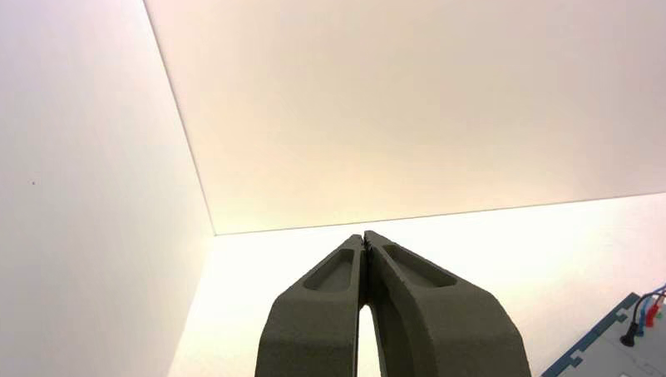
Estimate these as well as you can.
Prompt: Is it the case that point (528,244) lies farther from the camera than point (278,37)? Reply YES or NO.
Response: YES

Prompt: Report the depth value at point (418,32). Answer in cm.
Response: Around 56.1 cm.

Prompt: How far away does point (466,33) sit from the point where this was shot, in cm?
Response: Its depth is about 56.5 cm.

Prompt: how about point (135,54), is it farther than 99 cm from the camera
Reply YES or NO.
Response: NO

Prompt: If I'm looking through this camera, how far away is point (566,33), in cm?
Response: Close to 57.2 cm.

